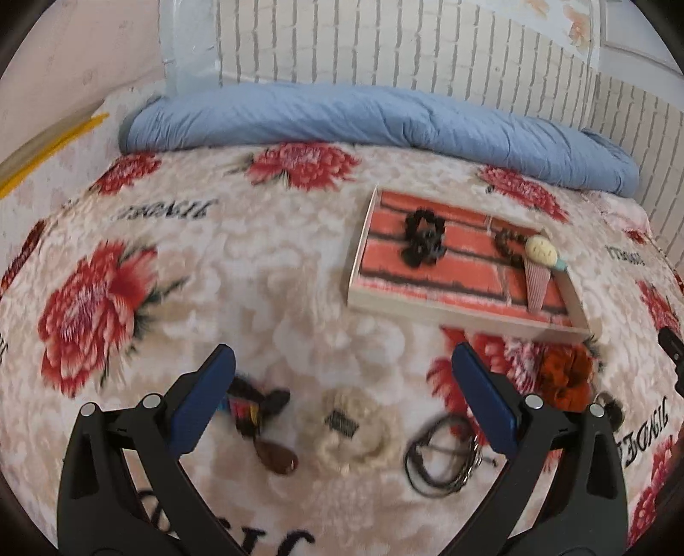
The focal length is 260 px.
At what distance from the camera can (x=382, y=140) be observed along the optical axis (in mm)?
640

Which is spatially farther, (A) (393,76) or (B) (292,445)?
(A) (393,76)

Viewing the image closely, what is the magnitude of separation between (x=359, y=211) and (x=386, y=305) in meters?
0.199

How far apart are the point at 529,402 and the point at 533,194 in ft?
2.325

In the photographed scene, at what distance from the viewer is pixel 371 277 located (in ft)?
1.020

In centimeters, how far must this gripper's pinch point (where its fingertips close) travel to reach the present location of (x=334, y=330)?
12.7

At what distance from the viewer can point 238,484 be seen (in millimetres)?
146

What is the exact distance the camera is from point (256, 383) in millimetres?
211

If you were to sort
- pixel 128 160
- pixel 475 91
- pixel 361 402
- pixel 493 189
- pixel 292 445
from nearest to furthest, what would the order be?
pixel 292 445
pixel 361 402
pixel 493 189
pixel 128 160
pixel 475 91

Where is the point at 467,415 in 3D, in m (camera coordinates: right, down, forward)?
(0.115, 0.131, 0.197)

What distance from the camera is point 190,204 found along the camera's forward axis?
0.418 metres

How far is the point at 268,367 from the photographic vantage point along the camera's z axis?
0.222 metres

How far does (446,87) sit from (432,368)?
1107 millimetres

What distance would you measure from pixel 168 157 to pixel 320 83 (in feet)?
2.131

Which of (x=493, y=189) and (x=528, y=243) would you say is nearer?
(x=528, y=243)

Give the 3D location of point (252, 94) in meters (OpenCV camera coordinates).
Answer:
(-0.261, -0.520, 0.615)

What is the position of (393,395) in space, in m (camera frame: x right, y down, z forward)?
(0.045, 0.109, 0.213)

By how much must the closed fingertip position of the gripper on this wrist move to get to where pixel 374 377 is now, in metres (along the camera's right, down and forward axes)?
(0.030, 0.060, 0.095)

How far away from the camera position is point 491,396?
0.074 m

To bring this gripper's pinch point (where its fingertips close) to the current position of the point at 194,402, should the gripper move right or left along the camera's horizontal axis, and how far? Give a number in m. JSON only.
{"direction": "left", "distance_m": 0.050}

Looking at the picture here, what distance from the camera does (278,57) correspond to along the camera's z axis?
77.5 centimetres

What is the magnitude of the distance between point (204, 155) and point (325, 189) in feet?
1.338

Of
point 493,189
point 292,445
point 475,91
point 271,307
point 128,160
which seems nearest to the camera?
point 292,445

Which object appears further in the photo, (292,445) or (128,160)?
(128,160)

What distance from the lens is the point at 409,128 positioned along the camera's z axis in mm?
609

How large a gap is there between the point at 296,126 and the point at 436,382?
64.9 cm

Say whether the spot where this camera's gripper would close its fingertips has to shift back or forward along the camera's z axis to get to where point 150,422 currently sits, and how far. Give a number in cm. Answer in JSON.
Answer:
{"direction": "back", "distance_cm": 7.8}
